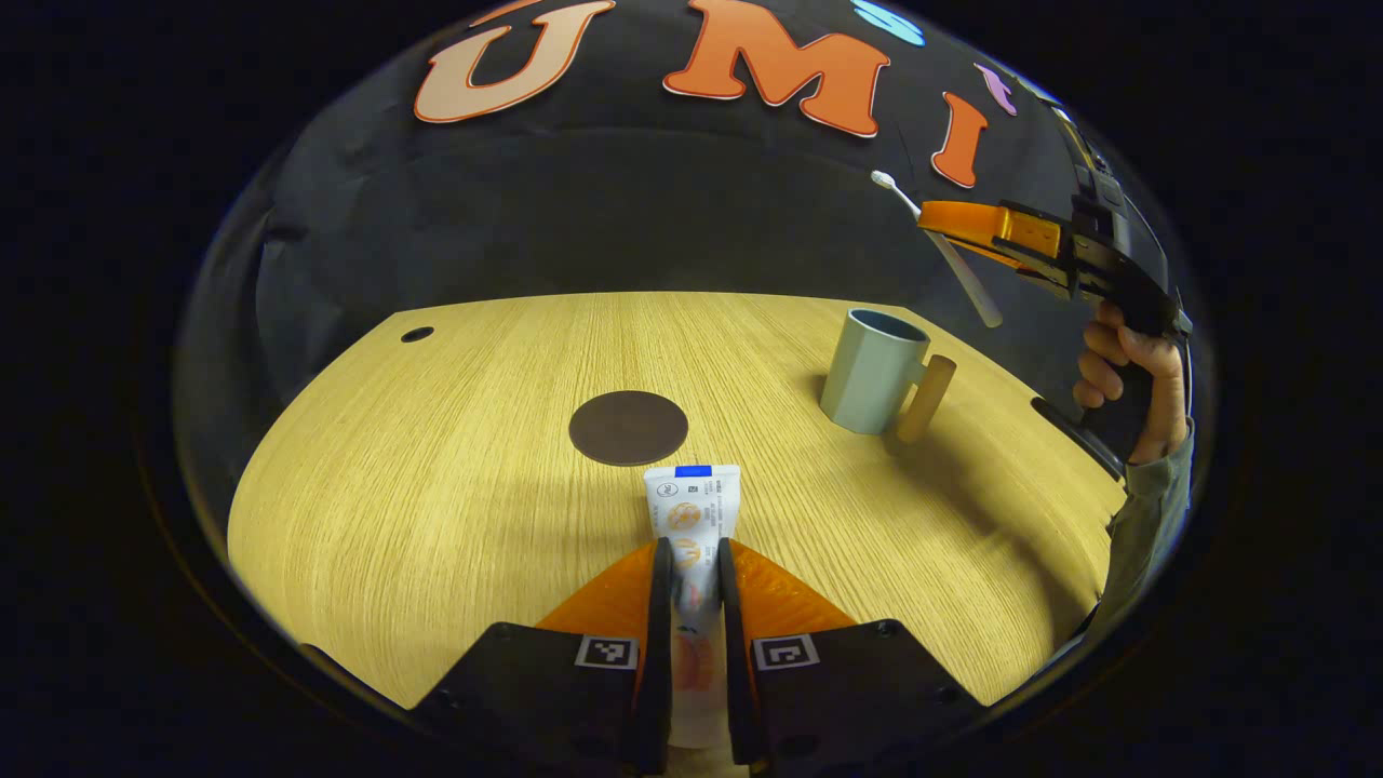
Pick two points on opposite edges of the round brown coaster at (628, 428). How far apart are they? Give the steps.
True span ≈ 9.6 cm
Edges: (568, 428), (687, 428)
Span in pixels = 687 - 568 = 119 px
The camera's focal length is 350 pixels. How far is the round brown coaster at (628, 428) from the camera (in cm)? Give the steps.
Distance from the camera = focal length * true span / span in pixels = 350 * 9.6 / 119 = 28.2 cm
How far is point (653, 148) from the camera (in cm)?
40.2
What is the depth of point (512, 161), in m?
0.363
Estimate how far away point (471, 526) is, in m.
0.171
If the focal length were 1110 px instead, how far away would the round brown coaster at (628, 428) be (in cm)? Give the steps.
Distance from the camera = focal length * true span / span in pixels = 1110 * 9.6 / 119 = 89.5 cm
